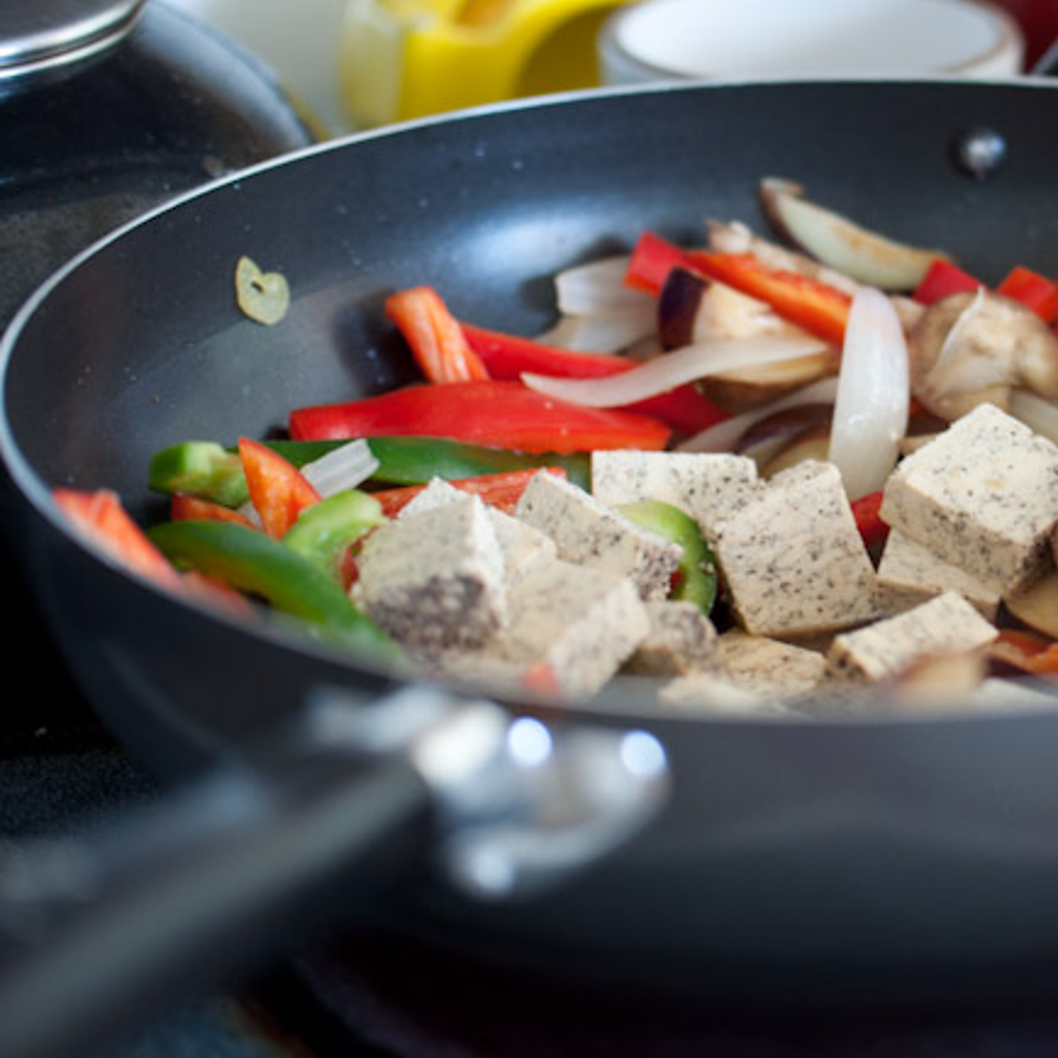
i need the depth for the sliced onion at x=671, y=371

17.1 inches

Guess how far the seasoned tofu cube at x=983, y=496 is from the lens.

15.3 inches

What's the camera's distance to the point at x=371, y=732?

11.1 inches

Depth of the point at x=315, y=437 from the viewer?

16.5 inches

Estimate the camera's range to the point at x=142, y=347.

15.7 inches

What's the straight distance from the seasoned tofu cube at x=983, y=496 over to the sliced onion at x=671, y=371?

2.8 inches

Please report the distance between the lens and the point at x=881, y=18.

22.0 inches

